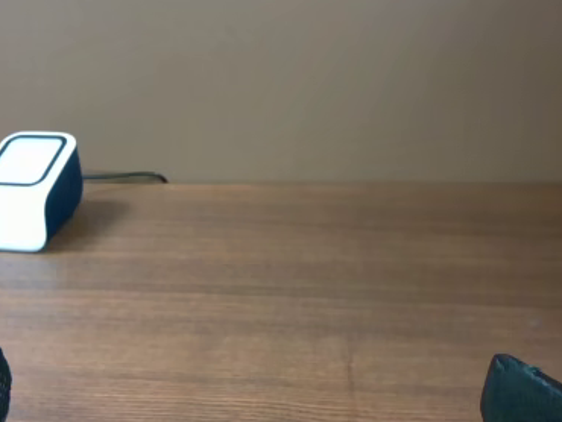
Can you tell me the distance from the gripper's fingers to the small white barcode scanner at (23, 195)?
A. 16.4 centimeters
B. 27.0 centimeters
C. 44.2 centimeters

C. 44.2 centimeters

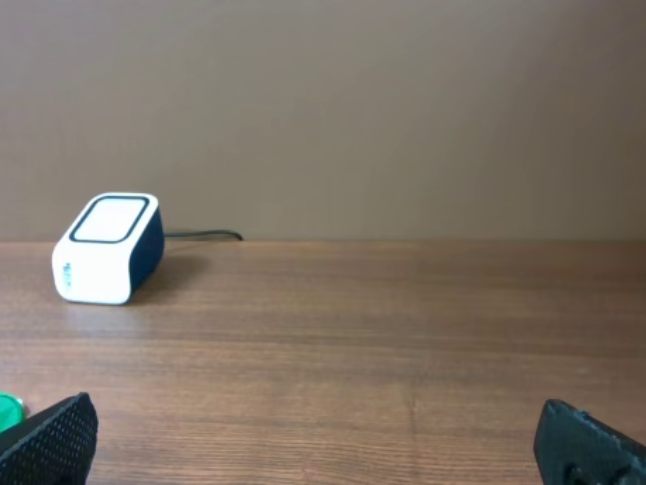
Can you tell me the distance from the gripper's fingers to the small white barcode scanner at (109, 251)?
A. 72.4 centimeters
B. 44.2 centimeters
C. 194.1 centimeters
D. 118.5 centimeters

B. 44.2 centimeters

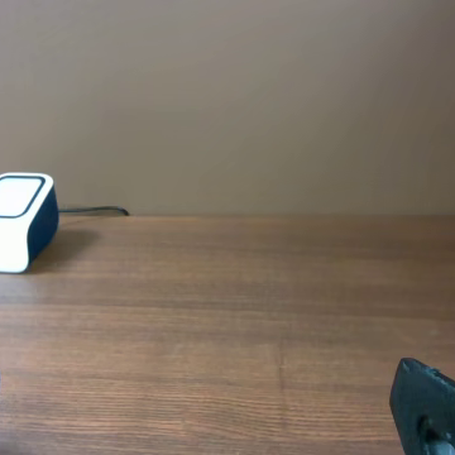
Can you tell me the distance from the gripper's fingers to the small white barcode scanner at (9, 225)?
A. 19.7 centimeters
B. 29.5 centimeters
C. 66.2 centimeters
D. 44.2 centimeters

D. 44.2 centimeters

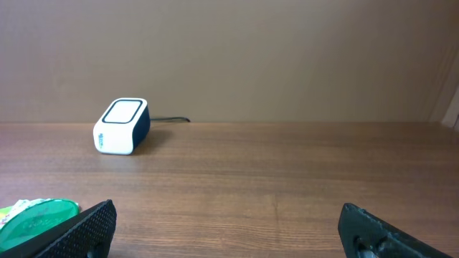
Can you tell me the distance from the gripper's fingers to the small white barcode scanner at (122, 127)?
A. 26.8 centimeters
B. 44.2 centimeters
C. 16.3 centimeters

B. 44.2 centimeters

